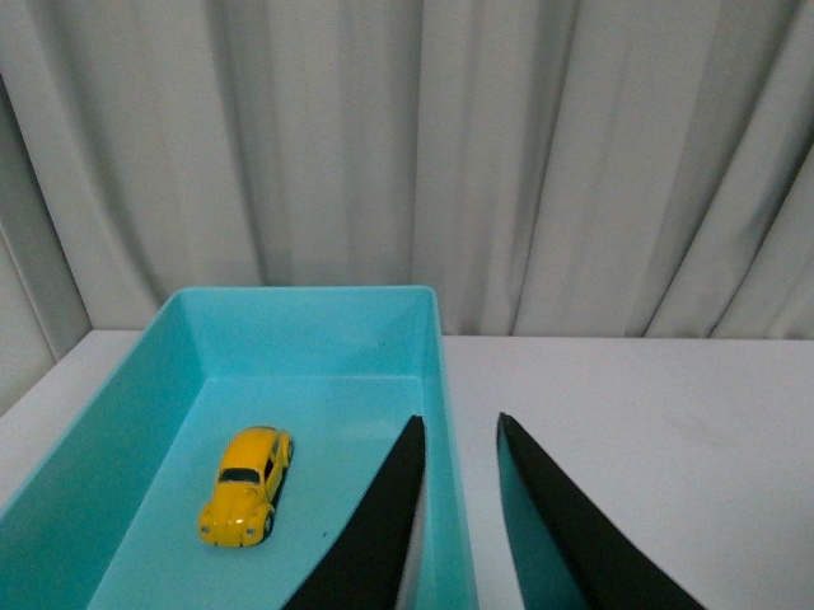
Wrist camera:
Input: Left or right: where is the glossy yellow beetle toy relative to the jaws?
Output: left
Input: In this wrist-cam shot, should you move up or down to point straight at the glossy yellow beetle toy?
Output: down
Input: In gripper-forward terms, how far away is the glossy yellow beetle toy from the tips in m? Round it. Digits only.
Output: 0.17
